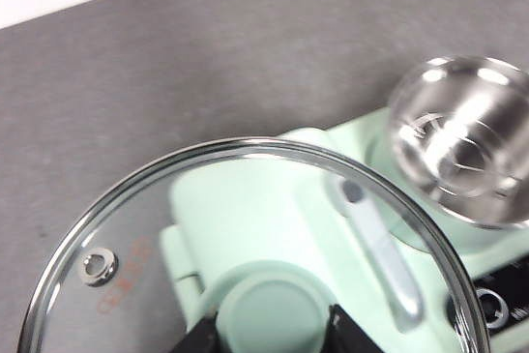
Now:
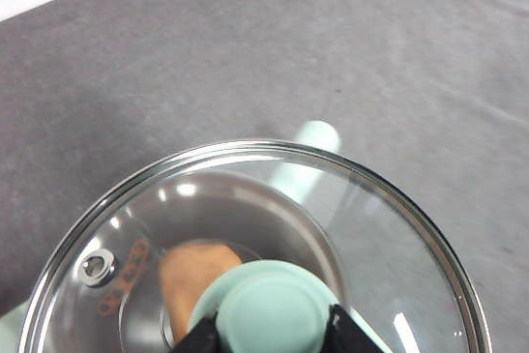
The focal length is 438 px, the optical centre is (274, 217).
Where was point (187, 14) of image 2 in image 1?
out of view
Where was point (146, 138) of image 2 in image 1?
[398, 46]
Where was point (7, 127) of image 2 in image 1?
[300, 19]
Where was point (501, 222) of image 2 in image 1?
out of view
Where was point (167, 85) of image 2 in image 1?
[420, 7]
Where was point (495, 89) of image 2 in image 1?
out of view
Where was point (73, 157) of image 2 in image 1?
[344, 50]
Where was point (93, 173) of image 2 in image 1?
[357, 64]
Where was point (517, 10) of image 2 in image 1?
out of view
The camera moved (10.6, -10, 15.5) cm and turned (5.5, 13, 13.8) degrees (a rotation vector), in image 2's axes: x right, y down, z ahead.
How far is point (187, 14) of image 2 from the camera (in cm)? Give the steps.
Same point in image 1: out of view, so can't triangulate
Depth by eye ≈ 52.5 cm
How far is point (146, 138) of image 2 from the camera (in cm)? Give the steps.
Same point in image 1: (398, 46)
Lens distortion: small
With the camera's turn undone = (398, 46) rotated by (-5.5, -13, -13.8) degrees = (258, 85)
Disparity in x = 258 - 146 = 112 px
Pixels from centre = 258 - 274 = -16 px
Depth = (focal length * move right - pixels from centre * move ahead) / disparity = (438 * 10.6 - (-16) * 15.5) / 112 = (4642.8 - (-248)) / 112 = 4890.8 / 112 = 43.7 cm
